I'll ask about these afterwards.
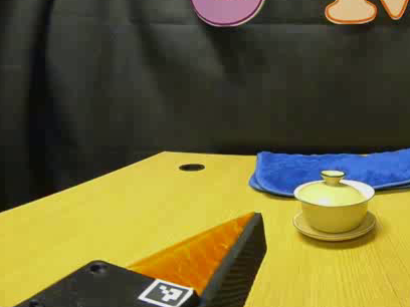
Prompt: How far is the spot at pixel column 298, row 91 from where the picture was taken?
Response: approx. 26.5 in

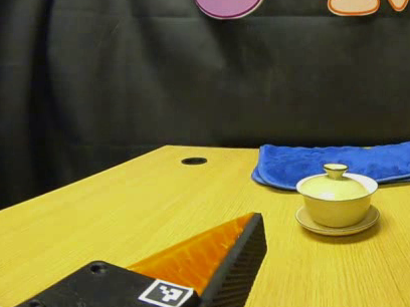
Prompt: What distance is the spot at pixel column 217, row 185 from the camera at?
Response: approx. 19.8 in

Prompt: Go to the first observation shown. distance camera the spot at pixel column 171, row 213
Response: approx. 16.6 in

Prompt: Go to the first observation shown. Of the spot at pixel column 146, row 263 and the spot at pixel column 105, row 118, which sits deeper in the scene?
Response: the spot at pixel column 105, row 118

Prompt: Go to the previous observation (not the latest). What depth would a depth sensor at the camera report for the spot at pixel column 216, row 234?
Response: approx. 5.6 in

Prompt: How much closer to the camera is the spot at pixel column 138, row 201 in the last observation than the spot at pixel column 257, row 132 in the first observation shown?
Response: 11.9 in

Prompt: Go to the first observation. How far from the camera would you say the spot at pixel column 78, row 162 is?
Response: approx. 31.1 in

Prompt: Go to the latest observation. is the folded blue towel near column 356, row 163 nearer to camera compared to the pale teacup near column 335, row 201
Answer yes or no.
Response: no

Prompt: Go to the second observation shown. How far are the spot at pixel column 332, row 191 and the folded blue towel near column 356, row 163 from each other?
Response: approx. 7.6 in

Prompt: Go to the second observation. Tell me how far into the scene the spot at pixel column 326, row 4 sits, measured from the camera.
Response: approx. 22.4 in

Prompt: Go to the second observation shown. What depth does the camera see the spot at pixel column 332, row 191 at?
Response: approx. 11.5 in

